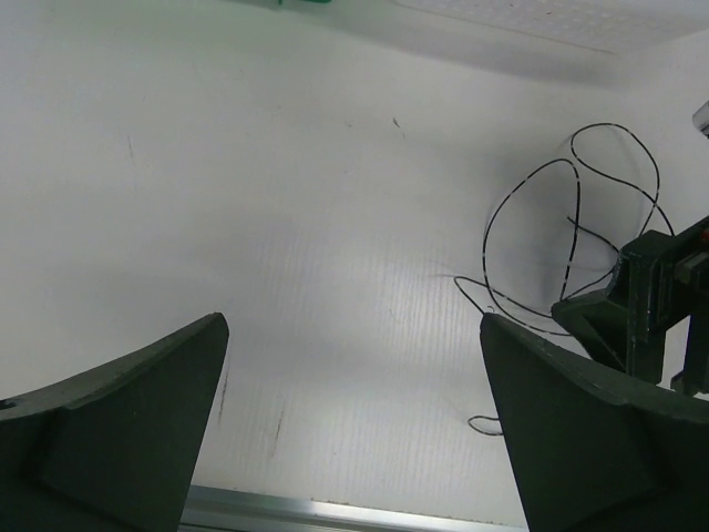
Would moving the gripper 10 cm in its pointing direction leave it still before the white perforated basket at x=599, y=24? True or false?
true
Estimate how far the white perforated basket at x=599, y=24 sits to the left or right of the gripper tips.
0.182 m right
